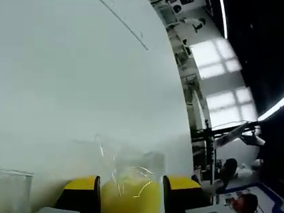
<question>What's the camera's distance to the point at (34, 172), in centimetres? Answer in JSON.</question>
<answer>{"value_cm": 6.9}</answer>
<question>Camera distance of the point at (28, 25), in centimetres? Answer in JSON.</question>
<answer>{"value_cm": 8.0}</answer>
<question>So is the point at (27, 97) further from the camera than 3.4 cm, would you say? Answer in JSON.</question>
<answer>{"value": true}</answer>
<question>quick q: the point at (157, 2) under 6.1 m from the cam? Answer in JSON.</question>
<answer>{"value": true}</answer>
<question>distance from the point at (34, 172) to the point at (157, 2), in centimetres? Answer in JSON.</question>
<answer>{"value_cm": 377.6}</answer>
